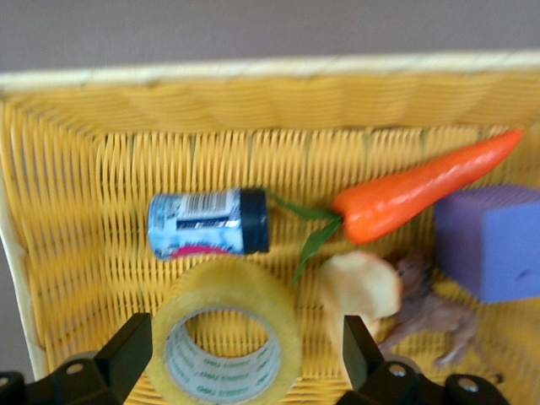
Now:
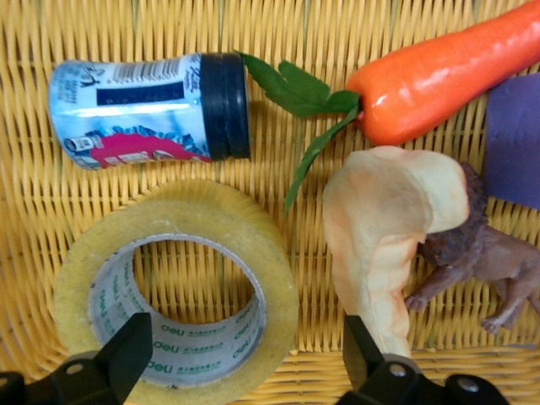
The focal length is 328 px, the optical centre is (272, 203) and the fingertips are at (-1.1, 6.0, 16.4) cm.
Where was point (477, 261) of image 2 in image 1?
[426, 319]
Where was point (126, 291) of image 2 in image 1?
[181, 336]
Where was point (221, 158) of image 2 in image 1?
[251, 254]
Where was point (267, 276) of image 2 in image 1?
[280, 333]
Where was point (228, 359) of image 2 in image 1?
[253, 386]
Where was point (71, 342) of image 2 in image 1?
[151, 375]
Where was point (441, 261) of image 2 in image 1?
[401, 319]
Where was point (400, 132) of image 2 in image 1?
[369, 237]
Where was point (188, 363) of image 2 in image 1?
[225, 388]
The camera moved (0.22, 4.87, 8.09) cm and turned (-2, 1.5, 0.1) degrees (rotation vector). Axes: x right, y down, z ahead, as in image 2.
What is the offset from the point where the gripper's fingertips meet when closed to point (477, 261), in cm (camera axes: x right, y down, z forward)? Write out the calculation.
In image 1: (426, 319)
Lens distortion: small
Corrected for the turn = (426, 319) rotated by (2, -1.5, -0.1) degrees = (414, 305)
Parallax in x = 414 - 477 = -63 px
Pixels from centre = 414 - 272 = 142 px
Depth = (focal length * move right - pixels from centre * move ahead) / parallax = (328 * 0.22 - 142 * 8.09) / (-63) = (72.16 - 1148.78) / (-63) = -1076.62 / (-63) = 17.1 cm
Right of the camera = (x - centre x) * depth / focal length = (477 - 272) * 17.1 / 328 = 10.7 cm
Down from the camera = (y - centre y) * depth / focal length = (261 - 203) * 17.1 / 328 = 3.0 cm
Offset = (right, down, depth) - fingertips = (10.7, 3.0, 17.1) - (-1.1, 6.0, 16.4) = (11.8, -3.0, 0.7) cm
Between the fingers? no
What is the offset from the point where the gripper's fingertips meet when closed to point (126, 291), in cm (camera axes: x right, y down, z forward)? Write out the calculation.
In image 1: (181, 336)
Lens distortion: small
Corrected for the turn = (181, 336) rotated by (2, -1.5, -0.1) degrees = (173, 324)
Parallax in x = 173 - 126 = 47 px
Pixels from centre = 173 - 272 = -99 px
Depth = (focal length * move right - pixels from centre * move ahead) / parallax = (328 * 0.22 - (-99) * 8.09) / 47 = (72.16 - (-800.91)) / 47 = 873.07 / 47 = 18.6 cm
Right of the camera = (x - centre x) * depth / focal length = (126 - 272) * 18.6 / 328 = -8.3 cm
Down from the camera = (y - centre y) * depth / focal length = (291 - 203) * 18.6 / 328 = 5.0 cm
Offset = (right, down, depth) - fingertips = (-8.3, 5.0, 18.6) - (-1.1, 6.0, 16.4) = (-7.2, -1.0, 2.2) cm
Between the fingers? no
